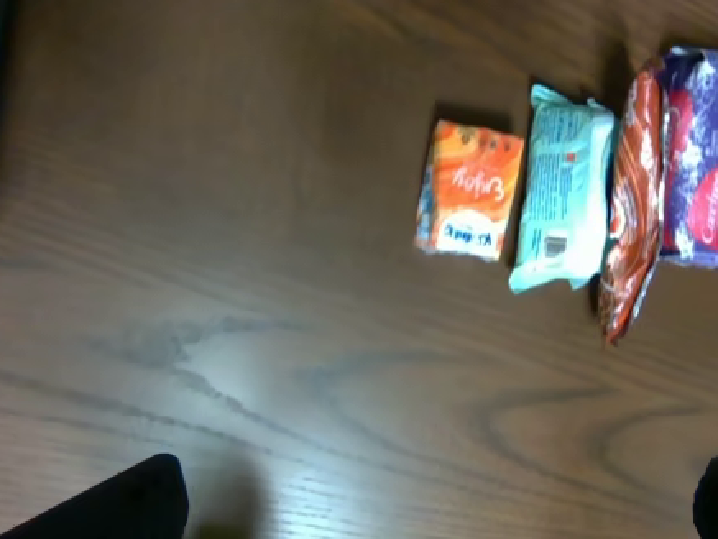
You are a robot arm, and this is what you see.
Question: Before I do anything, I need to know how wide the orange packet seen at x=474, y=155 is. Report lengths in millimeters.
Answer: 53 millimeters

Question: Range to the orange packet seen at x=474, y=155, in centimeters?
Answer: 30.8 centimeters

